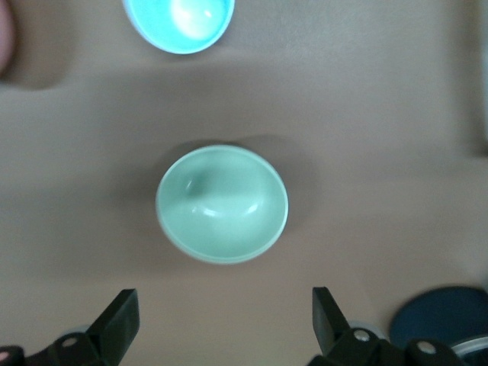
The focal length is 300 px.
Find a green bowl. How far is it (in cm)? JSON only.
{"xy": [223, 198], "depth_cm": 34.4}
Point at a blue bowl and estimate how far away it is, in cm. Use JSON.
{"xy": [181, 27], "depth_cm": 28.3}
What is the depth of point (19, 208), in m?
0.367
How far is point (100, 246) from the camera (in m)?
0.388
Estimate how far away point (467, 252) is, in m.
0.383
